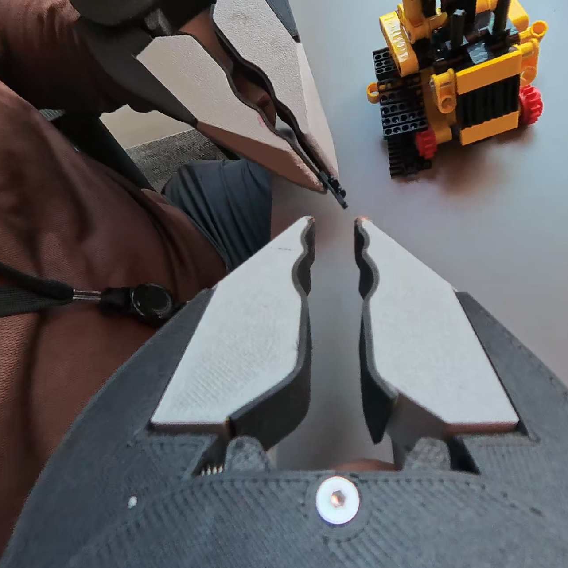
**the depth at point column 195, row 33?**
about 17.6 cm

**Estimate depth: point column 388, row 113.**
about 15.9 cm

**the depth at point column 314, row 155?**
about 15.6 cm

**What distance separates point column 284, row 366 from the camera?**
about 7.6 cm

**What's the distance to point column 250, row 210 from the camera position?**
about 42.0 cm

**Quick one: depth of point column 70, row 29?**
about 27.7 cm

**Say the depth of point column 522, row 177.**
about 14.4 cm

